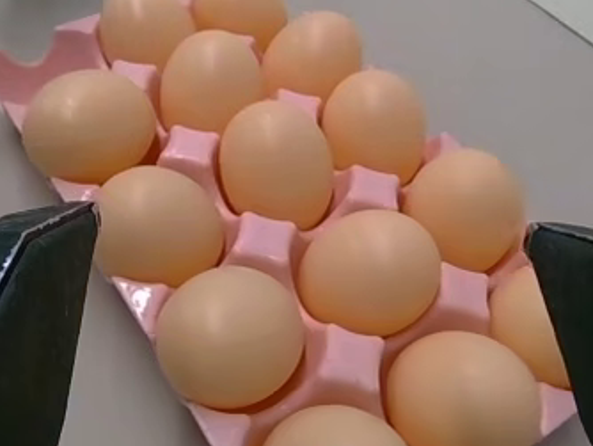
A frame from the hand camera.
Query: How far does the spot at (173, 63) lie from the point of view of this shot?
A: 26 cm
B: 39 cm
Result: A: 26 cm
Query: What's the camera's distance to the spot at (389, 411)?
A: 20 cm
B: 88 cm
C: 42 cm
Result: A: 20 cm
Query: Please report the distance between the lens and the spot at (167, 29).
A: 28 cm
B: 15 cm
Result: A: 28 cm
